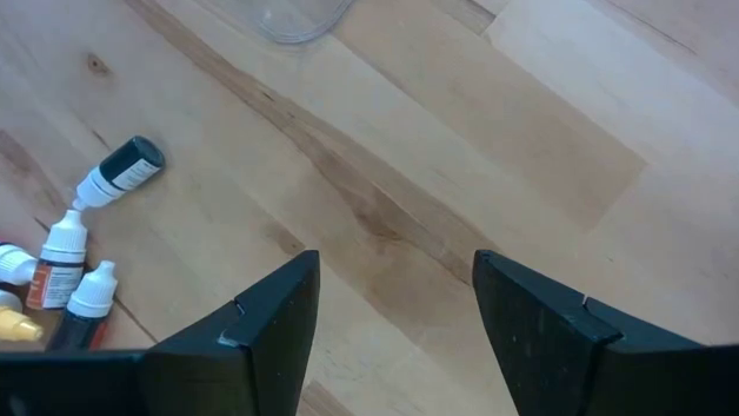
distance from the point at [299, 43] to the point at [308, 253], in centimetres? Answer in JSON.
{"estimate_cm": 13.6}
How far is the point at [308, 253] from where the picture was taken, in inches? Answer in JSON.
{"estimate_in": 4.1}
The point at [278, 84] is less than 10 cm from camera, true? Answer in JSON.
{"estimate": false}
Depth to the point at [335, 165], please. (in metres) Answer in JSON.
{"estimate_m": 0.190}
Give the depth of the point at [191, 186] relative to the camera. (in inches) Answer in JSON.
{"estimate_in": 7.8}
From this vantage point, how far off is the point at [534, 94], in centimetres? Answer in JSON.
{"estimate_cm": 18.2}
